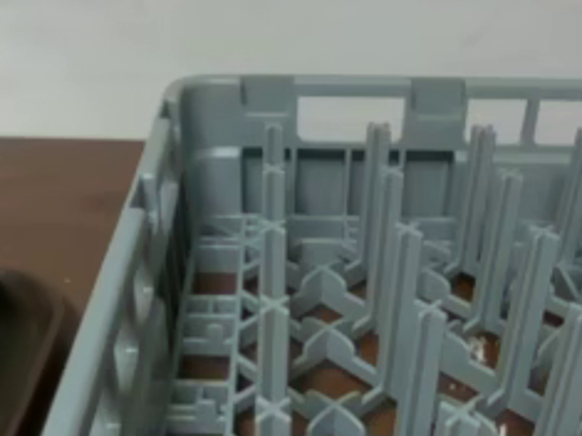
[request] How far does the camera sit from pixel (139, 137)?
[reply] ~61.1 centimeters
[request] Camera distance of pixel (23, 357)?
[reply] ~36.8 centimeters
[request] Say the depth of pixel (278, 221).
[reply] ~42.4 centimeters
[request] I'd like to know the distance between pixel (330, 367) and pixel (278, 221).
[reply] ~9.2 centimeters
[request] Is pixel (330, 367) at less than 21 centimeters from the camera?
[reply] no
